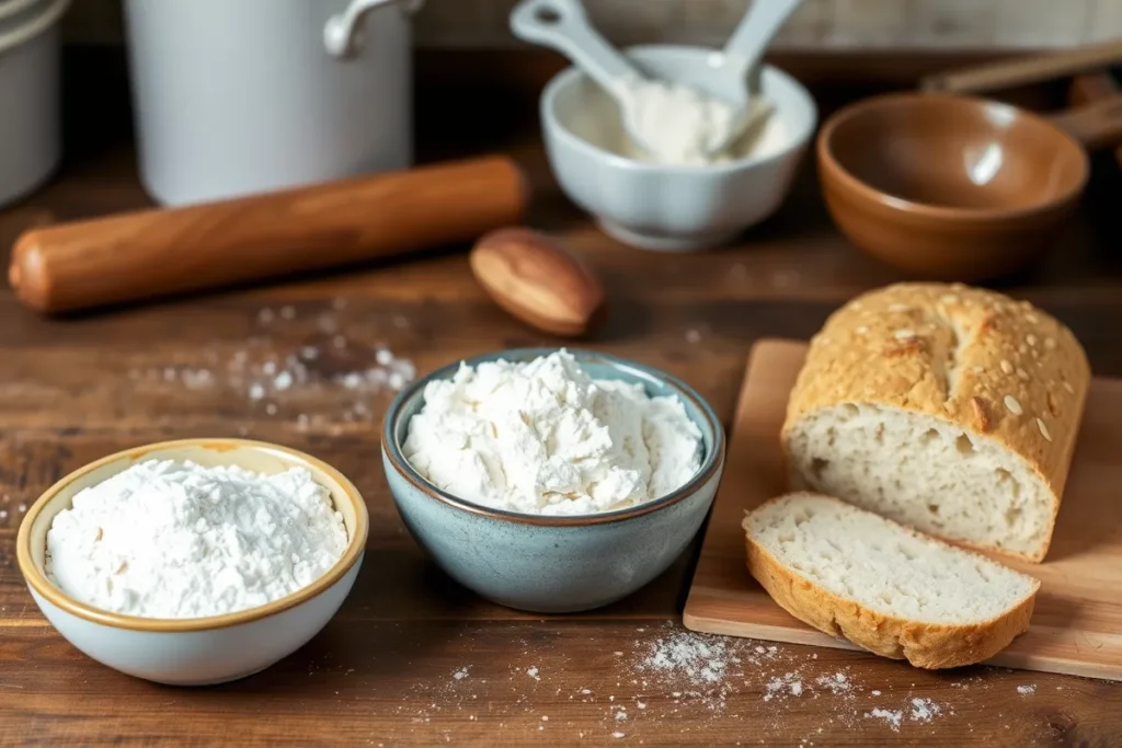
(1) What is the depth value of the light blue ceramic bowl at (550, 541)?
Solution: 31.3 inches
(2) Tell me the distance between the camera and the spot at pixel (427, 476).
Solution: 32.4 inches
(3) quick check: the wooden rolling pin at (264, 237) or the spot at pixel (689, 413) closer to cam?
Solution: The spot at pixel (689, 413)
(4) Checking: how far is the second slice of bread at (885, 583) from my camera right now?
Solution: 32.5 inches
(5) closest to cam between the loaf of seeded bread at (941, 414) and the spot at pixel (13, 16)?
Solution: The loaf of seeded bread at (941, 414)
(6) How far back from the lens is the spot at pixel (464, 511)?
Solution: 31.4 inches
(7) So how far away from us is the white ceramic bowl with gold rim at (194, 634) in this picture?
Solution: 29.6 inches
